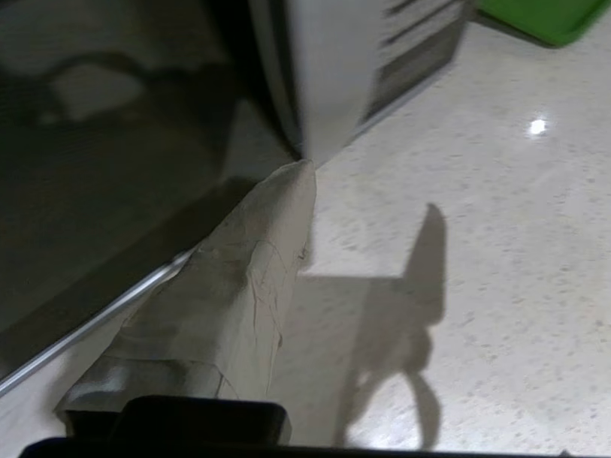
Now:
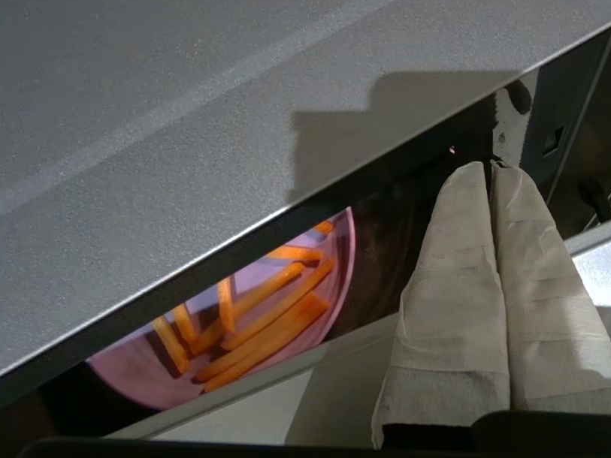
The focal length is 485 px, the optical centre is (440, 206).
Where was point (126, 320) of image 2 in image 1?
out of view
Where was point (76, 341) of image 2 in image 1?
out of view
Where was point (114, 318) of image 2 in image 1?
out of view
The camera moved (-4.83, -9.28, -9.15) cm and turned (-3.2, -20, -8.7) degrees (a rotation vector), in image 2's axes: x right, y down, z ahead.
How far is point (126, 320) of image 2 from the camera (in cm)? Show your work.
In image 1: out of view, so can't triangulate
Estimated depth ≈ 12.5 cm
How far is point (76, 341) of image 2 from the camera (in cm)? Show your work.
In image 1: out of view, so can't triangulate
Estimated depth ≈ 12.1 cm
